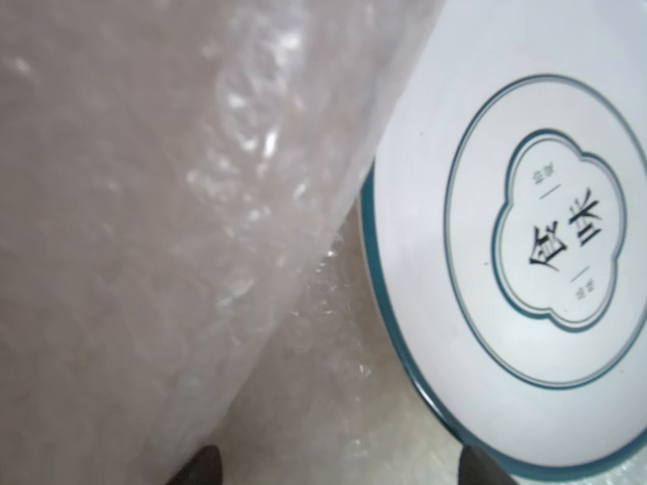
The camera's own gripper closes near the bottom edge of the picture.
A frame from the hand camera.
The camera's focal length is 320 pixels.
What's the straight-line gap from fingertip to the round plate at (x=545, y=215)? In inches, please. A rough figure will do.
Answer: 5
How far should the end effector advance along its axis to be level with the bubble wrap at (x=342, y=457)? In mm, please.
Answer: 10
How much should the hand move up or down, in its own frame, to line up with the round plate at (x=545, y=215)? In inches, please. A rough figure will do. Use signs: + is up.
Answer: 2
